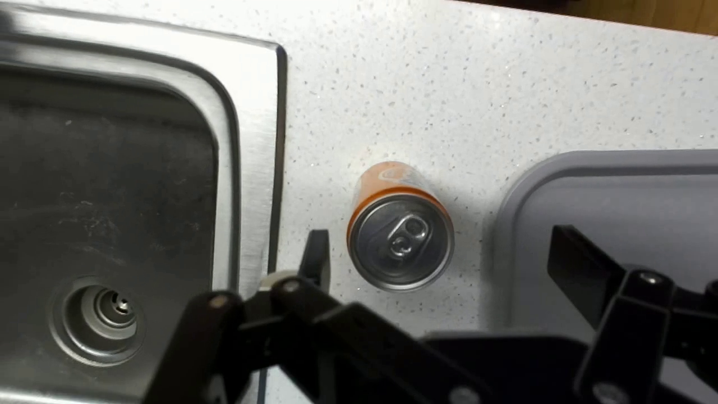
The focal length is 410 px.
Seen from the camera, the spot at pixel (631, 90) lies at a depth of 0.29 m.
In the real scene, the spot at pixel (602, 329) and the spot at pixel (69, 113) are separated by 0.49 m, point to point.
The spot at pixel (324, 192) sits 0.31 m from the camera.
